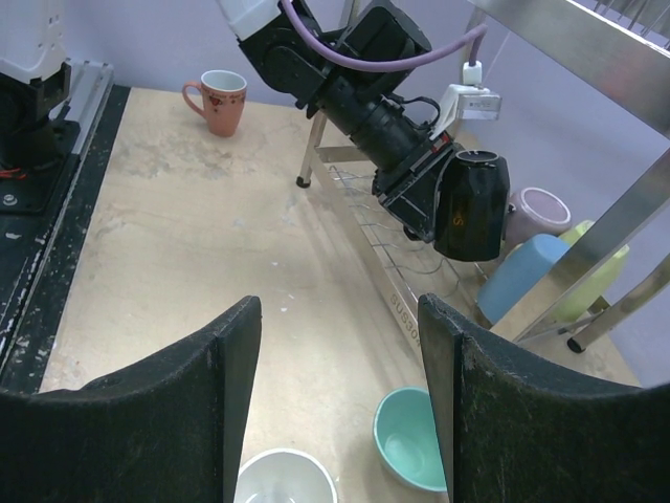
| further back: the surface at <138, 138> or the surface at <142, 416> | the surface at <138, 138> |
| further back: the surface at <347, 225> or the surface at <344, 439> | the surface at <347, 225> |
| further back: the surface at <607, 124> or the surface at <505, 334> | the surface at <607, 124> |
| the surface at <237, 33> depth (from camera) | 14 in |
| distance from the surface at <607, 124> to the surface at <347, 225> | 17 in |
